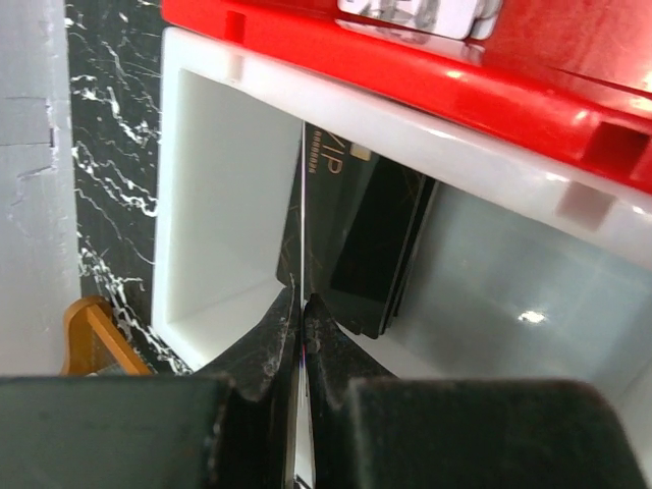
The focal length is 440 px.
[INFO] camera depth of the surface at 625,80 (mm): 128
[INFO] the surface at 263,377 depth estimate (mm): 78
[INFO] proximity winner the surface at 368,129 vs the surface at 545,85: surface at 545,85
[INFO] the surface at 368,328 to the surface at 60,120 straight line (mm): 351
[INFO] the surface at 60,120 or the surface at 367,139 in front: surface at 367,139
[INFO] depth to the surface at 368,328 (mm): 192
